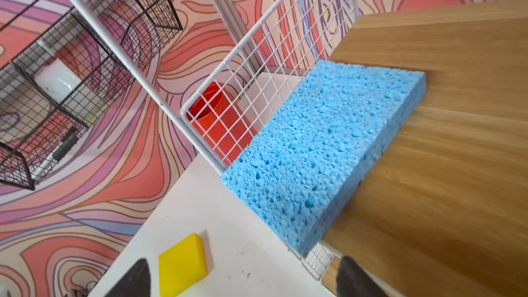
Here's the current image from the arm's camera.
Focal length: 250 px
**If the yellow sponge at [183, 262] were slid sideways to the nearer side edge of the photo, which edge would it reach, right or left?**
left

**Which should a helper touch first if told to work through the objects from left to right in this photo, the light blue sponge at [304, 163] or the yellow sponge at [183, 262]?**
the yellow sponge

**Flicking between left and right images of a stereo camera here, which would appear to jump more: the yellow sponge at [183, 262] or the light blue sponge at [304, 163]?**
the light blue sponge

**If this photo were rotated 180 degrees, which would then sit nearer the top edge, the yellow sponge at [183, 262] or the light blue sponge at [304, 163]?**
the yellow sponge

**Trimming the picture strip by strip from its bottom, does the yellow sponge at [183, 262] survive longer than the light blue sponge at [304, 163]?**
no

